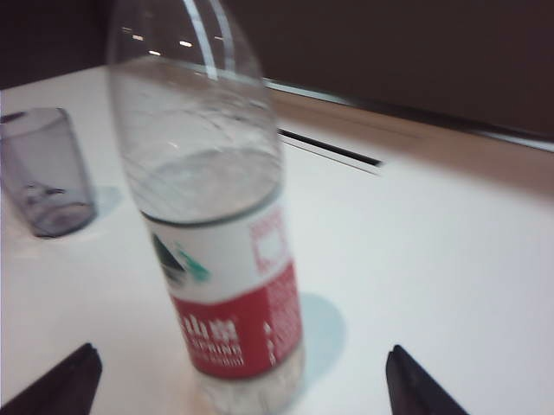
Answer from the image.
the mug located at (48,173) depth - 35 centimeters
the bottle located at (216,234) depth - 15 centimeters
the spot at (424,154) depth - 45 centimeters
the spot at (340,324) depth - 26 centimeters
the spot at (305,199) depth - 40 centimeters
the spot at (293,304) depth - 20 centimeters
